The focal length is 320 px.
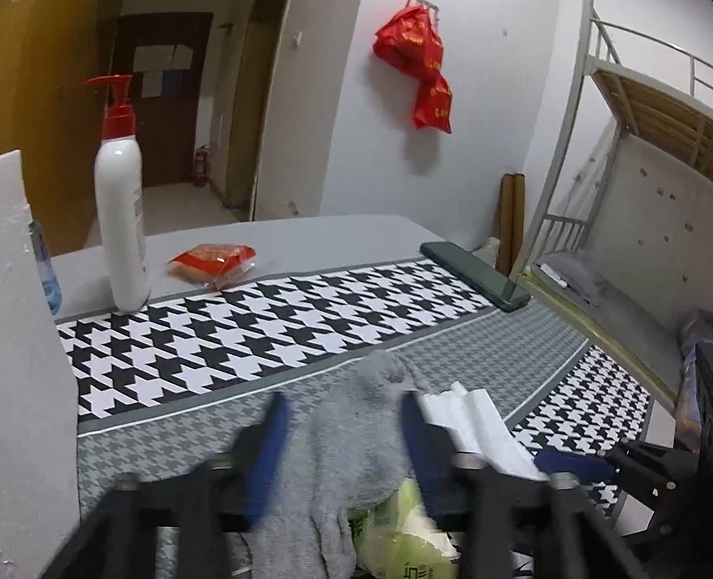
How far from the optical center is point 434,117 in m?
1.314

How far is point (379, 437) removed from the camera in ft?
0.524

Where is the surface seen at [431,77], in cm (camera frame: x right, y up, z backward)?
(33.6, 93.9, -117.6)

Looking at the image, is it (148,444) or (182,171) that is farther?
(182,171)

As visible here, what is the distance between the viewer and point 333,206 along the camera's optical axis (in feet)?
4.592

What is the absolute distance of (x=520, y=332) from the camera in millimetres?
334

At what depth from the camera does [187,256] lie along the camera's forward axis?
292mm

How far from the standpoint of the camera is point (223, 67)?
8.067 feet

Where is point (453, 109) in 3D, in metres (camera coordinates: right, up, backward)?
(0.511, 0.949, -1.449)

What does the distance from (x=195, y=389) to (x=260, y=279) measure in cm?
15.0

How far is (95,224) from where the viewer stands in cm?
200.1

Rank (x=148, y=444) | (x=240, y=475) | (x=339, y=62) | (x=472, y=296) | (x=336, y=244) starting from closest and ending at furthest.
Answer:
(x=240, y=475), (x=148, y=444), (x=472, y=296), (x=336, y=244), (x=339, y=62)

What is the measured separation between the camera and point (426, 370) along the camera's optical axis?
0.251m

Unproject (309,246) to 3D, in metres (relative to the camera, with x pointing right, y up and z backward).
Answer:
(-0.059, 0.056, -0.408)

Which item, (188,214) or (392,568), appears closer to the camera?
(392,568)

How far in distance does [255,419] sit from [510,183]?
7.665ft

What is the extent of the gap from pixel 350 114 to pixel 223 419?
1.298 metres

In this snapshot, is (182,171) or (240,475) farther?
(182,171)

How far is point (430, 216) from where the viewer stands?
1.779 m

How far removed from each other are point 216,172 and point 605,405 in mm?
3313

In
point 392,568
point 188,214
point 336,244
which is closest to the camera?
point 392,568

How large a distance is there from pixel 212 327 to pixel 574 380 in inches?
13.95

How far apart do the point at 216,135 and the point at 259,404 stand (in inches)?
129.57
